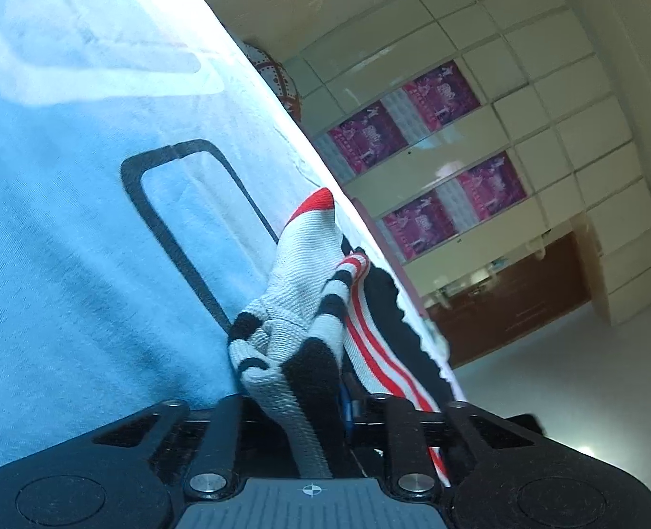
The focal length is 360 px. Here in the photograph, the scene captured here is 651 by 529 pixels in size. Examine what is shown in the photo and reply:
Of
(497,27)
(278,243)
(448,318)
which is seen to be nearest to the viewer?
(278,243)

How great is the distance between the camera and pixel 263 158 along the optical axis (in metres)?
0.280

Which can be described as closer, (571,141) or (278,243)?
(278,243)

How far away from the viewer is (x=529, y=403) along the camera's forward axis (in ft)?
9.103

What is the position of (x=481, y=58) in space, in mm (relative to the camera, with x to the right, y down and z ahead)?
(1167, -1565, 2174)

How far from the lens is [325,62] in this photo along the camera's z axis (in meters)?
2.383

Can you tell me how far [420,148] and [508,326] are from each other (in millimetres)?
2133

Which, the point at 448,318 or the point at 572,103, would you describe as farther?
the point at 448,318

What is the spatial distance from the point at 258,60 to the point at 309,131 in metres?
1.101

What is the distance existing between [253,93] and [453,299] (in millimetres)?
3382

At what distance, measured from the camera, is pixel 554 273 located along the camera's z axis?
3096 millimetres

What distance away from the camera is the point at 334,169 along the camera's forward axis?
105.74 inches

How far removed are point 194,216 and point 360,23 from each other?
2751 millimetres

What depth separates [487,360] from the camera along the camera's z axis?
355.4 centimetres

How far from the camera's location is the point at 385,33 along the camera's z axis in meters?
2.233

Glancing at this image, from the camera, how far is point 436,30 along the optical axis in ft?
7.086

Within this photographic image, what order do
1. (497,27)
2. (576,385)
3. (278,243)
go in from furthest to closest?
(576,385)
(497,27)
(278,243)

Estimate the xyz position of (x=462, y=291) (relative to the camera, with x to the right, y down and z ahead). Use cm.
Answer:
(135.7, 24.7, 335.7)

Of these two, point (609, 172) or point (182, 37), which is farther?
point (609, 172)

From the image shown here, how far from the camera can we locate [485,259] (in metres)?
2.766

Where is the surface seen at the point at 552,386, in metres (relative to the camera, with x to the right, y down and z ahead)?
(2.153, 1.089, 2.730)

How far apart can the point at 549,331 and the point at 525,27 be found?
9.725 feet

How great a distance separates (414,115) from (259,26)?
1.346m
